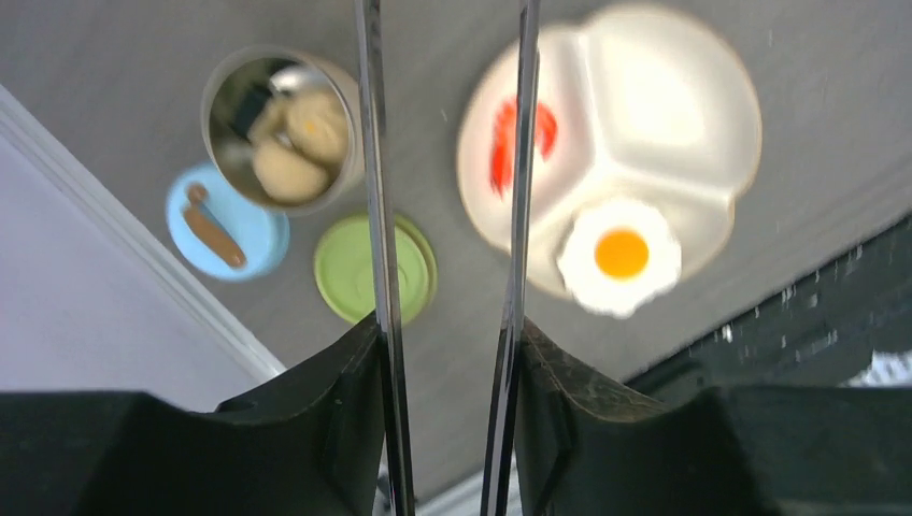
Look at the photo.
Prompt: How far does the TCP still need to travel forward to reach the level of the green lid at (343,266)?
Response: 7.2in

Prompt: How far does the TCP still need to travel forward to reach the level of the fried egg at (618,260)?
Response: 5.8in

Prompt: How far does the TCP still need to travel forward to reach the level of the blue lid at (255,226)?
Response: 8.0in

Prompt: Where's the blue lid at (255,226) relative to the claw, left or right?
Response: Left

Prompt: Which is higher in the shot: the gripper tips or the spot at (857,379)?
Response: The gripper tips

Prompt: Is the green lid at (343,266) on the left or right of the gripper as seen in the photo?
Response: Left

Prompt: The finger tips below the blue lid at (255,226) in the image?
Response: Yes

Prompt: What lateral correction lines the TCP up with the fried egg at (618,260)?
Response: Right 5.0in

